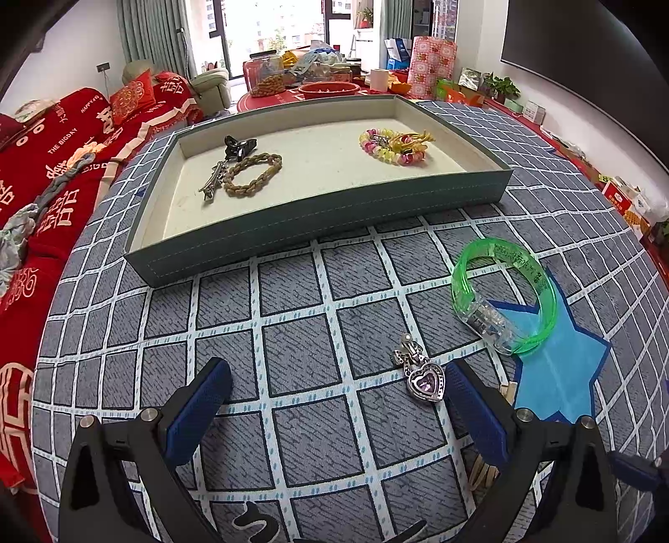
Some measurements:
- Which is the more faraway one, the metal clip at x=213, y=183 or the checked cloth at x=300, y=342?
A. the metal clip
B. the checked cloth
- A
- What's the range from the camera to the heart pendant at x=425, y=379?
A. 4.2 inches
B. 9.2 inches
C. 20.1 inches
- A
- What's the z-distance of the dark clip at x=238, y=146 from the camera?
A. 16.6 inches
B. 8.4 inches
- B
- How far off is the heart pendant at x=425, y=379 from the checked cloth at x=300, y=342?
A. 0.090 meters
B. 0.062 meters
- B
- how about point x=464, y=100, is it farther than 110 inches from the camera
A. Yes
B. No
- B
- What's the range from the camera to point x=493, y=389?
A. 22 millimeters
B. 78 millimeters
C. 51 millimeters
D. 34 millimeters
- B
